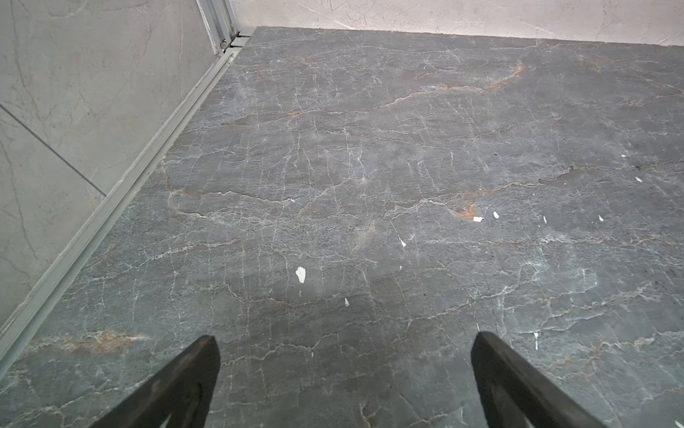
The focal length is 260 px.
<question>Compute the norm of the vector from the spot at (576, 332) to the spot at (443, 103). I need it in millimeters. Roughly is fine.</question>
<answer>I get 203 mm.</answer>
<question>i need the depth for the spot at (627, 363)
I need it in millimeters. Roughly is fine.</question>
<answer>It's about 137 mm away.</answer>
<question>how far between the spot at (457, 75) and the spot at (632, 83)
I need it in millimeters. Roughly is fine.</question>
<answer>Around 180 mm.</answer>
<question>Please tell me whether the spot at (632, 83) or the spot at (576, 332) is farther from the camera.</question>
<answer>The spot at (632, 83) is the farther one.</answer>
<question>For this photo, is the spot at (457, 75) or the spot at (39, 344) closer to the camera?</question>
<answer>The spot at (39, 344) is closest.</answer>
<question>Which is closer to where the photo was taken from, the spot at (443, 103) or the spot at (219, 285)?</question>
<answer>I'd say the spot at (219, 285).</answer>
